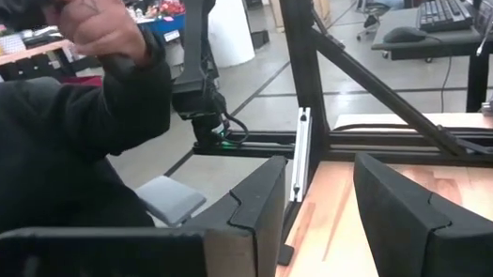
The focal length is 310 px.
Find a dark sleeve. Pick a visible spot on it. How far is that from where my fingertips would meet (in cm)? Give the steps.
Where the fingertips would meet: at (320, 165), depth ≈ 10.9 cm
Dark sleeve: at (107, 117), depth ≈ 45.8 cm
Forward = object depth − fingertip depth = 45.8 − 10.9 = 34.9 cm
Right of the fingertips ≈ -28.9 cm
Down from the fingertips ≈ -1.2 cm
Straight-line distance = √(forward² + right² + down²) = √(34.9² + (-28.9)² + (-1.2)²) = 45.3 cm
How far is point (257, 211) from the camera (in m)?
0.065
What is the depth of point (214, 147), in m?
0.629
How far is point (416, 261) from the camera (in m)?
0.065
